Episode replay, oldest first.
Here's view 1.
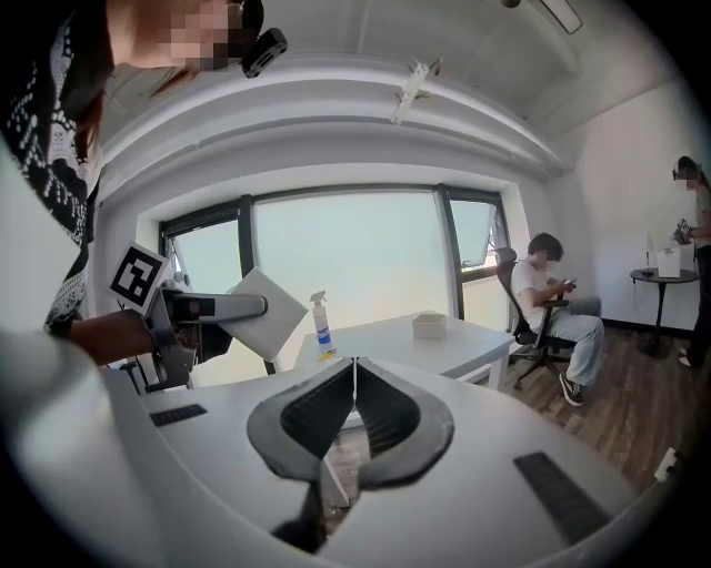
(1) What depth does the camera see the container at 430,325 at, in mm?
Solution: 637 mm
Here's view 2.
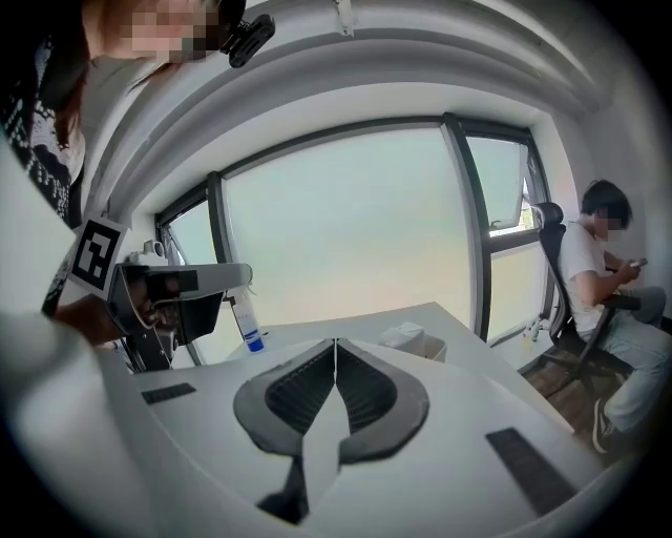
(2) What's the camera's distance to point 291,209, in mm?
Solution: 948 mm
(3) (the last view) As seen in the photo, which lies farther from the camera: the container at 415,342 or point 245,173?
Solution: point 245,173
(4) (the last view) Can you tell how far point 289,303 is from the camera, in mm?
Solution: 1028 mm
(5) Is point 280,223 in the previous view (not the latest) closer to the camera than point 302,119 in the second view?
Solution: no
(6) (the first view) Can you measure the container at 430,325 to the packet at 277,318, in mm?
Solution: 600 mm
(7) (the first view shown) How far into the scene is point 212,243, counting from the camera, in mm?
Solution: 1093 mm
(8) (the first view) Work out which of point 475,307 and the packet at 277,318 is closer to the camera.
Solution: the packet at 277,318
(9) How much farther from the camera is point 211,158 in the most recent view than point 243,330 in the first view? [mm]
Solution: 542 mm
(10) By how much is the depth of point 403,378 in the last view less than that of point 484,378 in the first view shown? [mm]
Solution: 1116 mm
